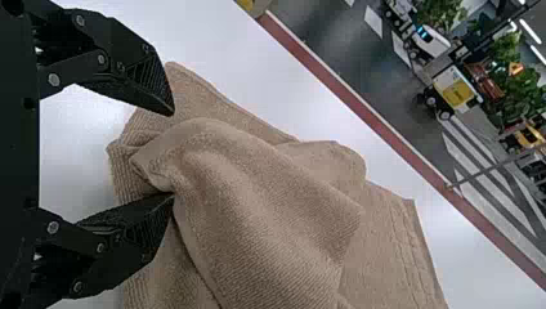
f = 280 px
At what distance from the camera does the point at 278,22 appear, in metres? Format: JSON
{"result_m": 2.84}
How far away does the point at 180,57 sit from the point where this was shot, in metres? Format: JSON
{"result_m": 0.33}
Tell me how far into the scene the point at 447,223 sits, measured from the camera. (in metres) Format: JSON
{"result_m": 0.53}
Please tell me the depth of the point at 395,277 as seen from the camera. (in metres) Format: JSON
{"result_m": 0.34}
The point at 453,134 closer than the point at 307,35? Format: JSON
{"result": false}
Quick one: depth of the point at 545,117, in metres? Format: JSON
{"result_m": 7.09}
